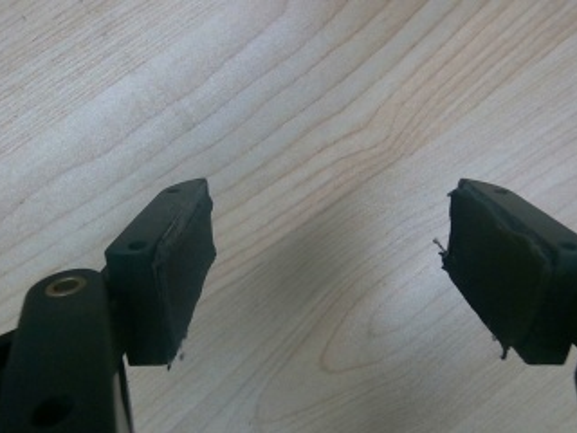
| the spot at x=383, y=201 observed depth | 14.6 centimeters. |
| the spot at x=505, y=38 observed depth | 15.0 centimeters. |
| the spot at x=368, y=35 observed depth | 15.0 centimeters. |
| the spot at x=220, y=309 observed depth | 14.4 centimeters. |
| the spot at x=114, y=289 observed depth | 7.5 centimeters. |
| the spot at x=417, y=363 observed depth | 14.3 centimeters. |
